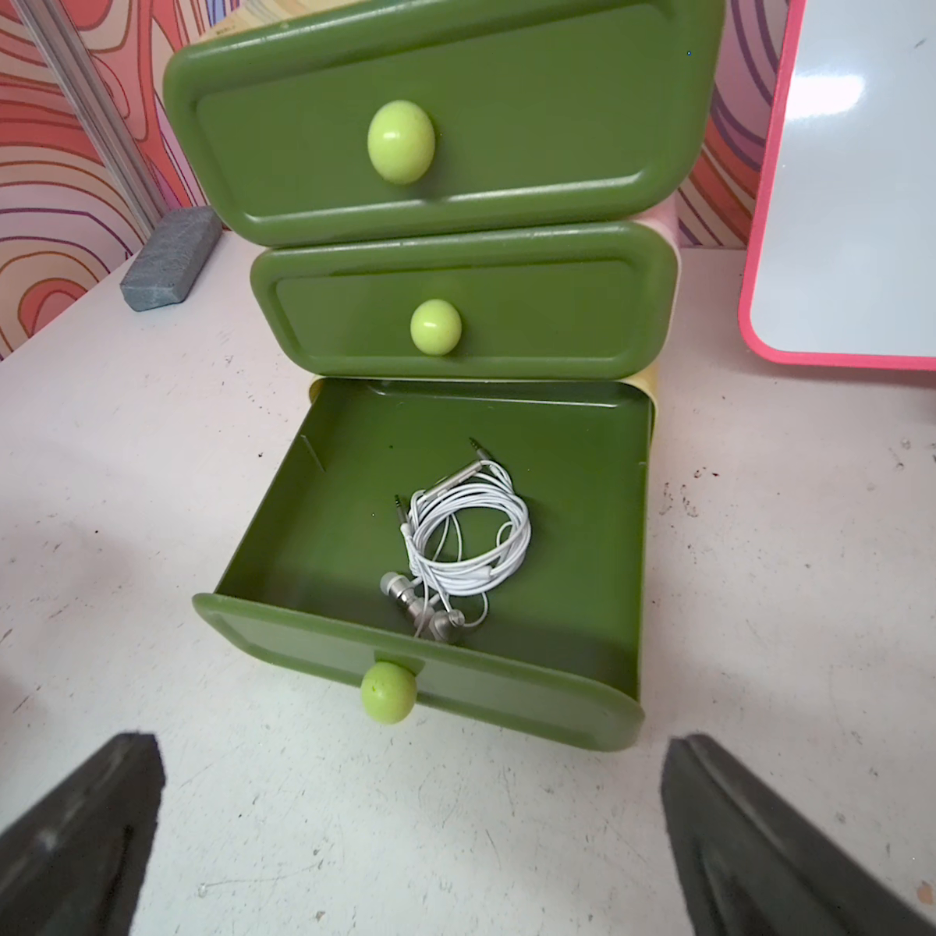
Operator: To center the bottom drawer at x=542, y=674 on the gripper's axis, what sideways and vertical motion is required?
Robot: right: 4.5 cm / down: 6.5 cm
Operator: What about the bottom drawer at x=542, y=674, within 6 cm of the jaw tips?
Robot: no
